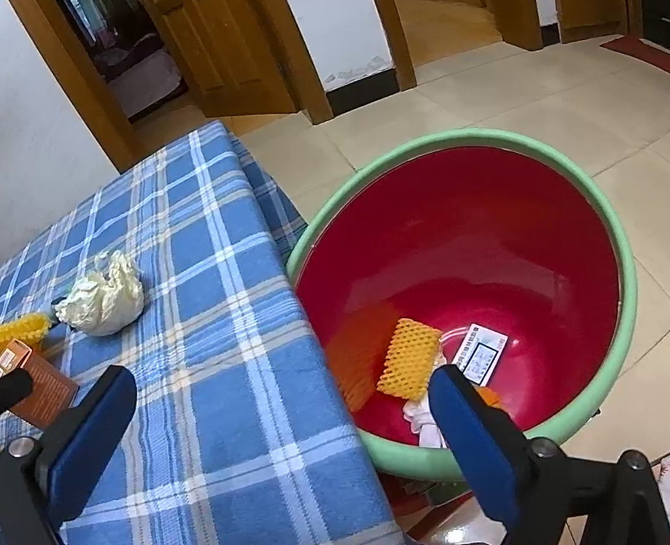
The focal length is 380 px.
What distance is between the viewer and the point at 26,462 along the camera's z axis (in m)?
0.052

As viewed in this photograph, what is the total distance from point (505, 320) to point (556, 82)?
5.067ft

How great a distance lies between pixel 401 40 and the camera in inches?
56.78

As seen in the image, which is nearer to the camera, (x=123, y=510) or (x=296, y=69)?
(x=123, y=510)

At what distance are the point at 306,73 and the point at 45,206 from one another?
1367 mm

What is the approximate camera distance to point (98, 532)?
0.135 metres

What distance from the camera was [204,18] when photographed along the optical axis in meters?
1.510

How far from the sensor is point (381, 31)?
54.77 inches

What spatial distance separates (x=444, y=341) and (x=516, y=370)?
9.5 centimetres

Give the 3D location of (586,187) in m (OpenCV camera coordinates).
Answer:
(0.169, -0.054, 0.205)

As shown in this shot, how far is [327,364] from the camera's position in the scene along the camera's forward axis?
0.181 meters

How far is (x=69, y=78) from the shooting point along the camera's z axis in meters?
1.081

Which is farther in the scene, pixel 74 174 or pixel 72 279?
pixel 74 174

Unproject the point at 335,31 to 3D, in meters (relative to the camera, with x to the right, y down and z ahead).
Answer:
(0.033, -0.994, 1.340)

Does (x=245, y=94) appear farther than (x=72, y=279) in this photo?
Yes

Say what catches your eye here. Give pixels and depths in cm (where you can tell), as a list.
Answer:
- red basin [630,280]
- yellow net [407,354]
- white card [481,357]: 39.9 cm

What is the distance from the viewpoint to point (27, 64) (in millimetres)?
955

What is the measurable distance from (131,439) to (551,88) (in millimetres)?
1809
